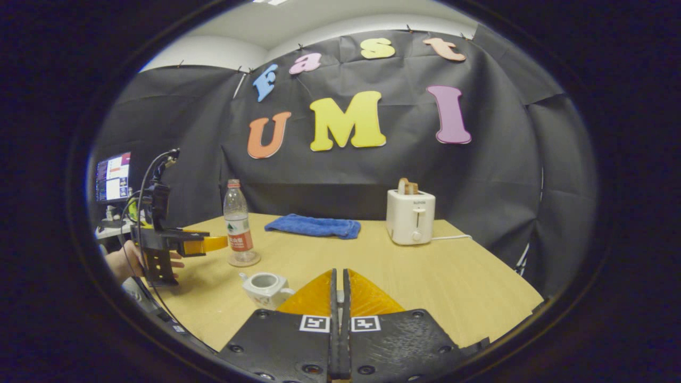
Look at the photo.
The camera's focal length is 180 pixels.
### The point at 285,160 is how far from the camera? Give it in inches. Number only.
33.6

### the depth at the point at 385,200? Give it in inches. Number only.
28.4

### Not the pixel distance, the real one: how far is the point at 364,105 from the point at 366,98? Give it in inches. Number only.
1.8

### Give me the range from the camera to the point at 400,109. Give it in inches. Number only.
24.6

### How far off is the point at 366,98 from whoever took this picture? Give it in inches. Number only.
26.6

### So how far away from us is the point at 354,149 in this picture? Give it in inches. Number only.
29.1

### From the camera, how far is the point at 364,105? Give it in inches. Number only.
27.0

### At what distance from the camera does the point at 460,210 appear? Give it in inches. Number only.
24.0

